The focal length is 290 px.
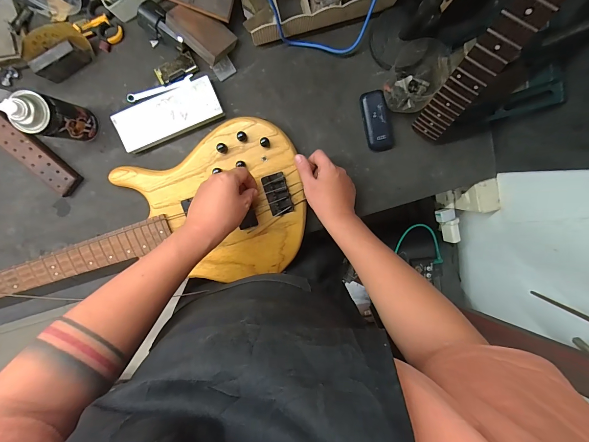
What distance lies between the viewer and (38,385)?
0.264m

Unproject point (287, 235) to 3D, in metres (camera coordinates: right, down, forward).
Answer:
(-0.014, 0.029, 0.574)

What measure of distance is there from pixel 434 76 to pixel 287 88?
0.915ft

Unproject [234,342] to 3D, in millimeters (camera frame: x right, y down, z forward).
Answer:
(-50, 100, 235)

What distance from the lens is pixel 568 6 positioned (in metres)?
0.385

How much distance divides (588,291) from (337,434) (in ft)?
1.757

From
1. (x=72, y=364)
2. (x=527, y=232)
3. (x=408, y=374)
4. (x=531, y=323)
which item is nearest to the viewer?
(x=408, y=374)

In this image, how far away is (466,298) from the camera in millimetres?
858

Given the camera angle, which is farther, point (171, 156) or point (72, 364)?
point (171, 156)

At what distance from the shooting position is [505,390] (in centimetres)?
24.8

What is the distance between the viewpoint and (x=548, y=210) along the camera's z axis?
501 mm

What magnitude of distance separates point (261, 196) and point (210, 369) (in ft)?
1.208

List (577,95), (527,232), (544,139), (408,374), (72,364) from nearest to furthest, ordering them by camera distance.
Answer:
(408,374) < (72,364) < (577,95) < (544,139) < (527,232)

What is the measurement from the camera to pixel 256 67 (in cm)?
55.4

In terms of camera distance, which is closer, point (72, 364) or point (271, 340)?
point (271, 340)

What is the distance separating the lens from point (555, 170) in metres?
0.479

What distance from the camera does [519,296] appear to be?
63.1 cm

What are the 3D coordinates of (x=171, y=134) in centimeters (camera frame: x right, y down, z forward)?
(-23.6, -16.7, 54.9)

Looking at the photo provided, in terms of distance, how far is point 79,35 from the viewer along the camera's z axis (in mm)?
503

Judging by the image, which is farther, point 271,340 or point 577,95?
point 577,95

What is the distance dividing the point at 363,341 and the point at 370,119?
0.462m

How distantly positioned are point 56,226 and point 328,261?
22.49 inches

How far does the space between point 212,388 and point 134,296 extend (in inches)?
7.01
